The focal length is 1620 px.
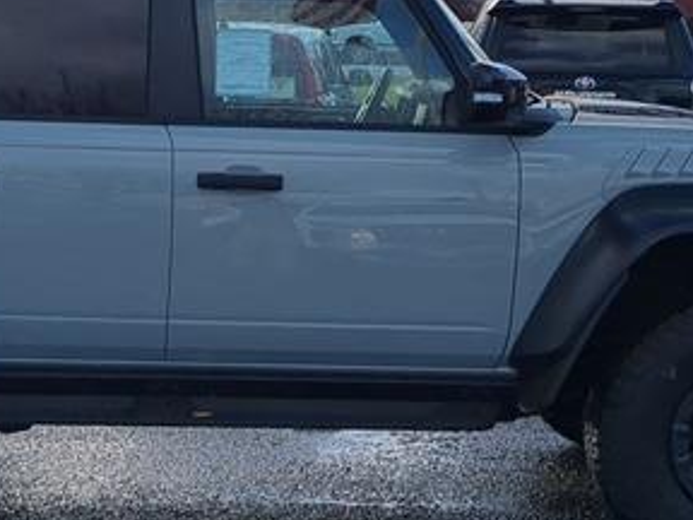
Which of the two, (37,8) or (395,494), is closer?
(37,8)

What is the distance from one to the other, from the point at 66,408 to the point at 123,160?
2.71 ft

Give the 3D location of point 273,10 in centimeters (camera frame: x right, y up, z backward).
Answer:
(-24, 81, -524)

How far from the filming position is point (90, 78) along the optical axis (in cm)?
514

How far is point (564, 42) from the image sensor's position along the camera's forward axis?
10896mm

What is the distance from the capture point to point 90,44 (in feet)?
16.9

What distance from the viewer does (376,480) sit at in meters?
6.54

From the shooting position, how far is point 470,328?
17.2 ft

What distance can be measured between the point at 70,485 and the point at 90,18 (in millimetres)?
2060

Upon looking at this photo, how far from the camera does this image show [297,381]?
5190mm

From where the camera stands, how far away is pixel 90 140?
16.6ft

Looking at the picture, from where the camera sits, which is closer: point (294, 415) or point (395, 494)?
point (294, 415)

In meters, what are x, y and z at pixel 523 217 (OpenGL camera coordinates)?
(0.56, 0.13, -5.19)

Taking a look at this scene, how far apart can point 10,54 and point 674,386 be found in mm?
2385

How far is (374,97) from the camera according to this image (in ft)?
17.2

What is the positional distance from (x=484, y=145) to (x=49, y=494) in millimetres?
2276

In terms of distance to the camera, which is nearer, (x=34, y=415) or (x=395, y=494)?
(x=34, y=415)

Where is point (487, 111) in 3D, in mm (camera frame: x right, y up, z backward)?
(440, 465, -5100)

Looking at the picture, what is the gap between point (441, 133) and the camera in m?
5.19

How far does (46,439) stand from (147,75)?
2430mm

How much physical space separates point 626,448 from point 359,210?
3.81ft
